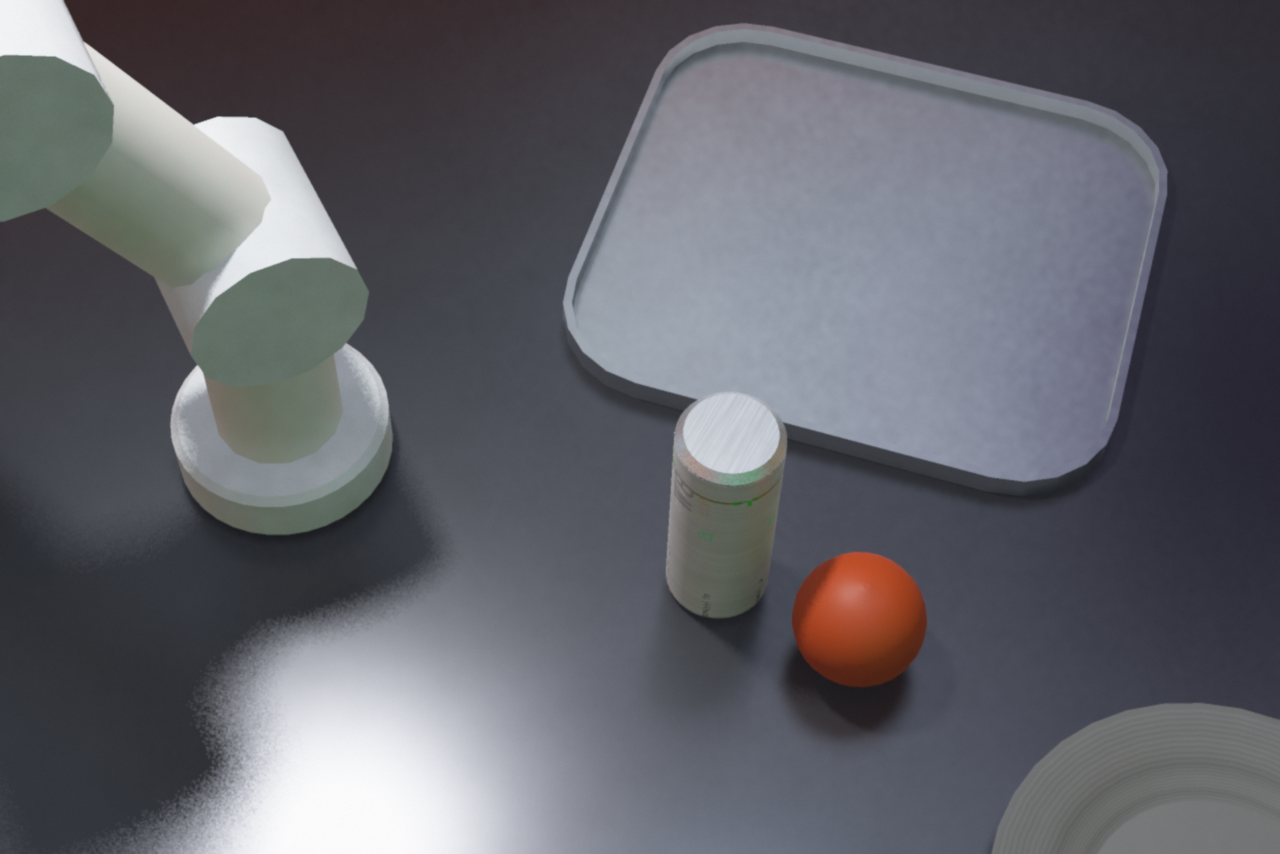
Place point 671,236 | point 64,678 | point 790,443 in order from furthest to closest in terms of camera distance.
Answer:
point 671,236 → point 790,443 → point 64,678

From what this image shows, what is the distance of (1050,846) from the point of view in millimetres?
995

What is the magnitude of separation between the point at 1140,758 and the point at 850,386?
0.857ft

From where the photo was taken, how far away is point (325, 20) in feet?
4.29

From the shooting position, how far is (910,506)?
3.657ft

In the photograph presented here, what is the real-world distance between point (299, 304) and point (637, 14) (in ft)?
1.44

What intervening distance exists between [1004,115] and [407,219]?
36.8 cm

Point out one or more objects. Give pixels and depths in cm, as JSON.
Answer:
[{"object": "can", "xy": [724, 503], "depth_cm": 97.8}]

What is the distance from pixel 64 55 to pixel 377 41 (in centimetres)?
52.4

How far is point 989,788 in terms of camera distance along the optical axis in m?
1.02

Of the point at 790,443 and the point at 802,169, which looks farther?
the point at 802,169

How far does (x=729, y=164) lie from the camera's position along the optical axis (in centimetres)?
124.4

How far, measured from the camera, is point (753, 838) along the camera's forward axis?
1.01 meters

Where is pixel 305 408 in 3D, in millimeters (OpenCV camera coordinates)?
(-168, -9, 1050)

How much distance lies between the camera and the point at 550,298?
118.9cm

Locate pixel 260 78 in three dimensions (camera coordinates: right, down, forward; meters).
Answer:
(-0.233, -0.214, 1.280)

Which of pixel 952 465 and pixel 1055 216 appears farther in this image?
pixel 1055 216

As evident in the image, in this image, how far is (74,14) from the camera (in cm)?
130.7
